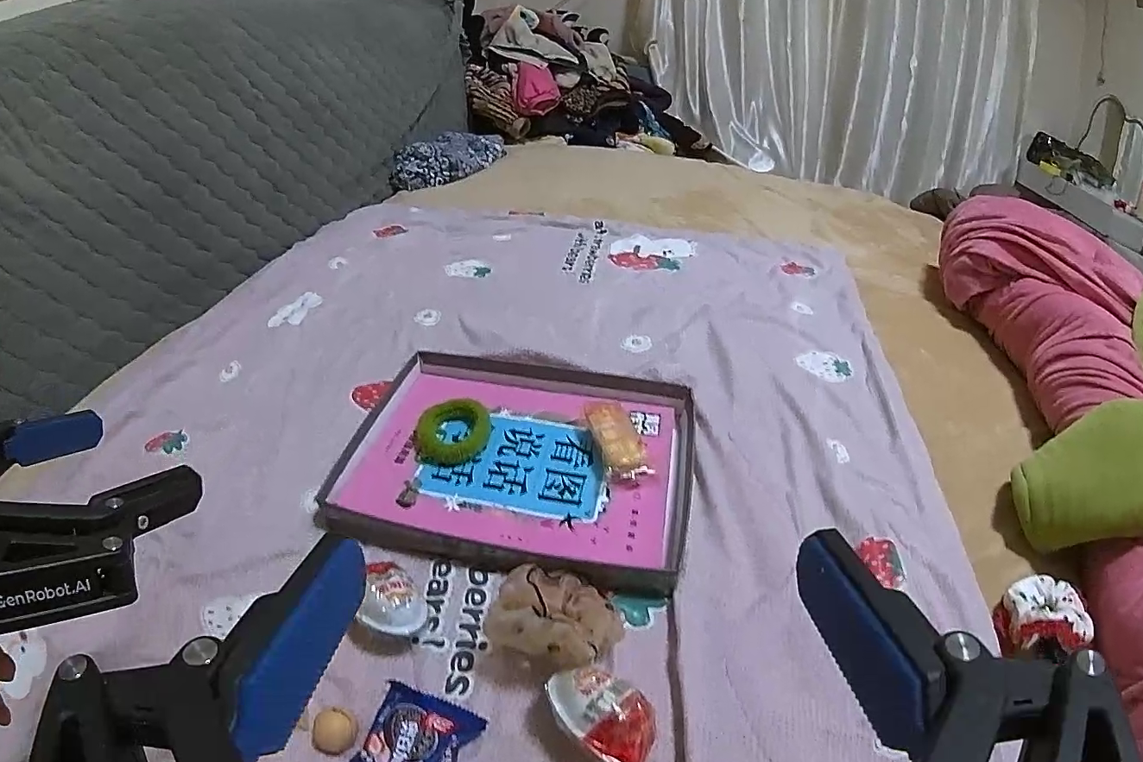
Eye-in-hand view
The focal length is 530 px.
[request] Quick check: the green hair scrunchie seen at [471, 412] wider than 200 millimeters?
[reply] Nope
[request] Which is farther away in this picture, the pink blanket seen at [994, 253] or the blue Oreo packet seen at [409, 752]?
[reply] pink blanket
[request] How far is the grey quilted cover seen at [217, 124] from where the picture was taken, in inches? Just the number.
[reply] 27.4
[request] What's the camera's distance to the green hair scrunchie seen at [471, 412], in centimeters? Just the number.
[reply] 52.0
